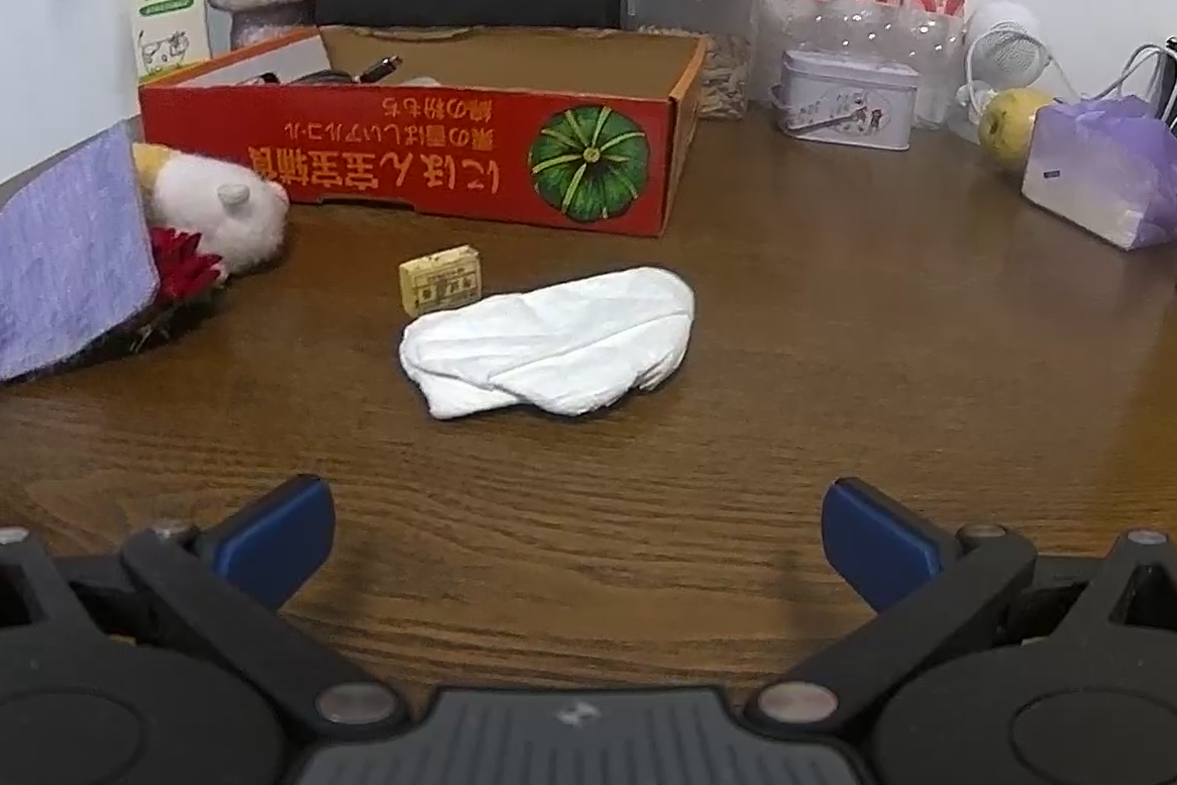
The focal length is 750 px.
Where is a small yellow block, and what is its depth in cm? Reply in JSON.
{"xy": [440, 275], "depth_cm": 29.0}
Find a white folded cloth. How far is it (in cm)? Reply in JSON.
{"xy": [554, 340], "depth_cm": 26.0}
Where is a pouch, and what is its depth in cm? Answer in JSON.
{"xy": [44, 265], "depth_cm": 25.9}
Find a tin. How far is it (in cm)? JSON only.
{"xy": [847, 98], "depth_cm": 52.7}
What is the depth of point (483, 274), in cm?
32.9
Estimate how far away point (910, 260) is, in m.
0.36
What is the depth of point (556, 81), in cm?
56.2
